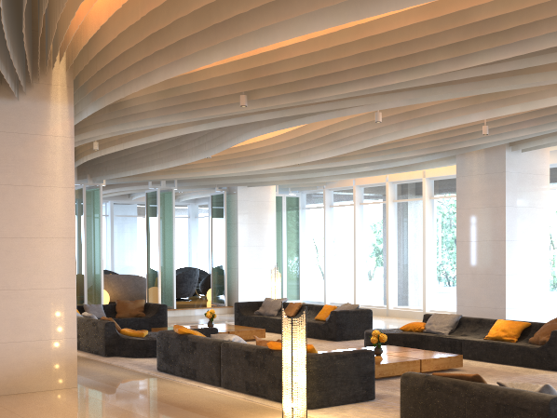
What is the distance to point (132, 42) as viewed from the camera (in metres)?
8.52

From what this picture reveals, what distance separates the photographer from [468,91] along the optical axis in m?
9.71

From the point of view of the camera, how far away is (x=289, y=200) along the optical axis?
24435 millimetres

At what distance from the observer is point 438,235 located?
20049 mm

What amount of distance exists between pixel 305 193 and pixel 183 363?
14.2 metres

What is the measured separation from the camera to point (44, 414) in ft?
28.4

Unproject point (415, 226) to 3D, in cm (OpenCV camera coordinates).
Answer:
(347, 45, 2074)

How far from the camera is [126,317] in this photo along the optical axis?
697 inches

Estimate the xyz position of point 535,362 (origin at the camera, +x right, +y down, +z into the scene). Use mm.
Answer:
(3604, 2153, 11292)

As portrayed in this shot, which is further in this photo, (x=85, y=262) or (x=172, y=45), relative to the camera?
(x=85, y=262)

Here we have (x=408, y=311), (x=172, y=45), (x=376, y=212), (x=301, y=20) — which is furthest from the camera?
(x=376, y=212)

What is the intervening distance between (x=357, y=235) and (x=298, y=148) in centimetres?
665

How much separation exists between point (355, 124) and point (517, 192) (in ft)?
11.9

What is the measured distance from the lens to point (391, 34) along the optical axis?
8364mm

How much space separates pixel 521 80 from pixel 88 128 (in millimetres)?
7028

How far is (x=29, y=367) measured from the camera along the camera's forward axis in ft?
33.1

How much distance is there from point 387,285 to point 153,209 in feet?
21.5

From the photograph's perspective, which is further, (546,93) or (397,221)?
(397,221)

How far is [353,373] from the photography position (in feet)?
29.0

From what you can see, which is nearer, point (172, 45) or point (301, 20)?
point (301, 20)

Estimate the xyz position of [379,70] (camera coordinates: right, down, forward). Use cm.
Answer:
(109, -148, 895)

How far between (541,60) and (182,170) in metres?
12.8

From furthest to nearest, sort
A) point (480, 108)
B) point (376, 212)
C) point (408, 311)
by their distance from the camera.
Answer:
point (376, 212), point (408, 311), point (480, 108)
